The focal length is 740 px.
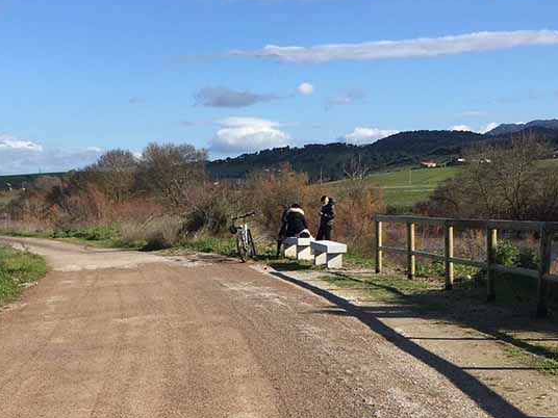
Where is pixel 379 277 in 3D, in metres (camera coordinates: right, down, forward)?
(2.01, 1.37, 14.90)

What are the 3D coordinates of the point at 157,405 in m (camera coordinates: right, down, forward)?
(-1.03, 1.66, 6.16)

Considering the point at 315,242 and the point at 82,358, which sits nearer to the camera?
the point at 82,358

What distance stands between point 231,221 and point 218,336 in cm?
1832

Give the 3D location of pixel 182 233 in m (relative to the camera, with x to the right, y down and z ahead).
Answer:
(-3.64, 0.93, 27.66)

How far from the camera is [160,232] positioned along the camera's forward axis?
27.9m

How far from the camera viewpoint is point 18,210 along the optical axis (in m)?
67.0

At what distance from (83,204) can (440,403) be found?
168 feet

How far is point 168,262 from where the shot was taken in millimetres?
21930

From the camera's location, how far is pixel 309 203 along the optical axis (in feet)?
102

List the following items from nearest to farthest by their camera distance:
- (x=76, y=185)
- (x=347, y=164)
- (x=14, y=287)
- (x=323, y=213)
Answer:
(x=14, y=287)
(x=323, y=213)
(x=347, y=164)
(x=76, y=185)

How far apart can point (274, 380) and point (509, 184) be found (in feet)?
118

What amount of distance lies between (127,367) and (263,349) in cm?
155

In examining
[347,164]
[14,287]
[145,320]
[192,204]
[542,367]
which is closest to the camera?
[542,367]

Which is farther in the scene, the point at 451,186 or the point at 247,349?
the point at 451,186

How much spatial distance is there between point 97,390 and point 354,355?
2.75 meters

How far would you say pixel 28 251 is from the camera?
1063 inches

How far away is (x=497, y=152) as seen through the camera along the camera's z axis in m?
41.7

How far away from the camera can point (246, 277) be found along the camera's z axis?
16439 millimetres

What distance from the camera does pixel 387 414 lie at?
581cm

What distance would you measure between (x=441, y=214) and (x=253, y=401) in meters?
36.2

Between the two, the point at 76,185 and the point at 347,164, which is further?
the point at 76,185

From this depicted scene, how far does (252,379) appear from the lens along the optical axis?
6.97 meters
